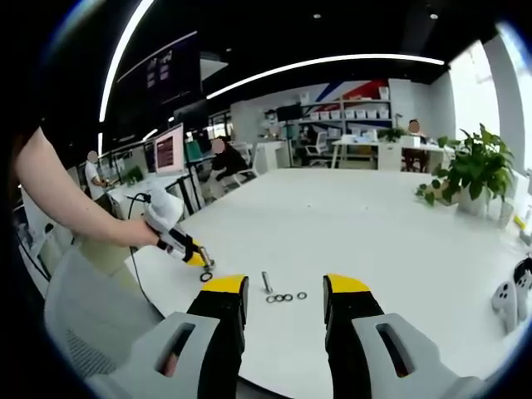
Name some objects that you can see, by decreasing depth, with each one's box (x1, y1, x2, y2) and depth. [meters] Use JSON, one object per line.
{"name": "white storage bin", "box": [299, 91, 310, 105], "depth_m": 5.035}
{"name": "white storage bin", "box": [345, 110, 355, 119], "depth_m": 4.480}
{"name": "white storage bin", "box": [378, 109, 390, 119], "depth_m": 3.970}
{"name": "white storage bin", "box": [379, 86, 390, 101], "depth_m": 3.719}
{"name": "green potted plant", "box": [377, 128, 406, 143], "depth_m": 2.622}
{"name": "white desk", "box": [331, 140, 454, 173], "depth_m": 2.419}
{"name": "computer monitor", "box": [154, 124, 185, 175], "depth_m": 0.762}

